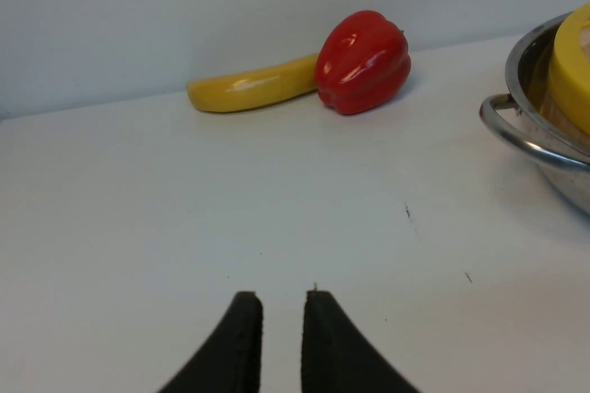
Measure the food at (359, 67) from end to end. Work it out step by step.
Real size ≈ 8.7 cm
Edges: (331, 106), (392, 23)
Apparent size = √((392 - 331)² + (106 - 23)²) = 103 px
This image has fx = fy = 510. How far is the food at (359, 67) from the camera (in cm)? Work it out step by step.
Distance from the camera = focal length × real size / apparent size = 510 × 8.7 / 103 = 43.1 cm
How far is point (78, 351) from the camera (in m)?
0.300
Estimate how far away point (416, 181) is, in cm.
38.1
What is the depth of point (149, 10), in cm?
52.0
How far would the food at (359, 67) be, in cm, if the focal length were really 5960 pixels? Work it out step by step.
Distance from the camera = focal length × real size / apparent size = 5960 × 8.7 / 103 = 503.4 cm
